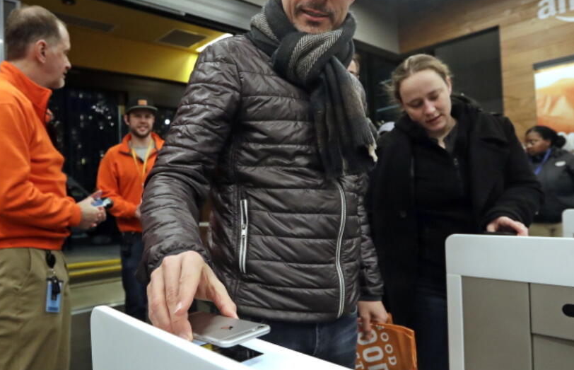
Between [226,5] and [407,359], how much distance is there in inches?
121

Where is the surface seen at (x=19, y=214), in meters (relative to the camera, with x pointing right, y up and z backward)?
(-0.86, -0.09, -1.51)

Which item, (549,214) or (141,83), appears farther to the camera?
(141,83)

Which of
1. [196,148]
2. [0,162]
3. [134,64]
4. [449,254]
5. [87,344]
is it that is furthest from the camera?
[134,64]

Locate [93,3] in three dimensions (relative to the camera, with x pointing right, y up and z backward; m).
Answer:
(-1.81, 1.70, -4.25)

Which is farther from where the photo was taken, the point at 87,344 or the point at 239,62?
the point at 87,344

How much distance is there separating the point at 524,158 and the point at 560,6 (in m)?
3.38

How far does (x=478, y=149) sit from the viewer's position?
1.54 metres

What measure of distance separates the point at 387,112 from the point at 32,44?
431 cm

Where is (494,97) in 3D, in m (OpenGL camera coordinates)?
(2.51, 1.06, -5.43)

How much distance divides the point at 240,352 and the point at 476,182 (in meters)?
1.21

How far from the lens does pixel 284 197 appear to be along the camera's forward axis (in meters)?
0.90

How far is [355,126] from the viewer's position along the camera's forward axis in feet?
3.11

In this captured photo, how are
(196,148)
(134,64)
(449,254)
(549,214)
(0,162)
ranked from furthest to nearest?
(134,64)
(549,214)
(0,162)
(449,254)
(196,148)

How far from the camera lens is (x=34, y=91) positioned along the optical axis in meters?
1.67

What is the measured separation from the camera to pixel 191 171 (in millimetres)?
785

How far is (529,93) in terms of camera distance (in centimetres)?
438

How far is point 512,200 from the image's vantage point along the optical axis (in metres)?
1.49

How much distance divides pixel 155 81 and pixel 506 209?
17.1 feet

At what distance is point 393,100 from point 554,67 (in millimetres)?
3195

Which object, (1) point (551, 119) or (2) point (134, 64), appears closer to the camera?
(1) point (551, 119)

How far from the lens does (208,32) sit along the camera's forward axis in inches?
201

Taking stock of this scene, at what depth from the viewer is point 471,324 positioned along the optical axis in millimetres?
1049
